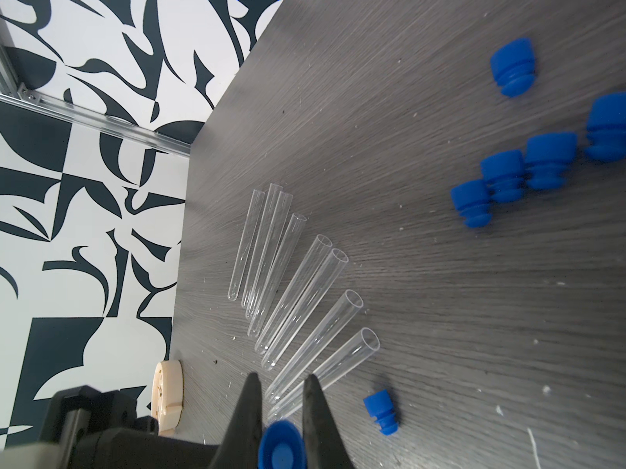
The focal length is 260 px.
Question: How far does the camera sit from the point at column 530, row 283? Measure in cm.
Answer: It's 13 cm away.

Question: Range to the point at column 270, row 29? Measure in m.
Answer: Estimated at 0.41 m.

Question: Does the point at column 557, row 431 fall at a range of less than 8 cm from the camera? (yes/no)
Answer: No.

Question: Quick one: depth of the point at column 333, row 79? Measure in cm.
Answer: Around 26 cm.

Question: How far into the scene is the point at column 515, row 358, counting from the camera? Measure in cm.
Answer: Estimated at 13 cm.

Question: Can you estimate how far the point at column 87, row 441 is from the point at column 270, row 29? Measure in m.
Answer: That's roughly 0.49 m.

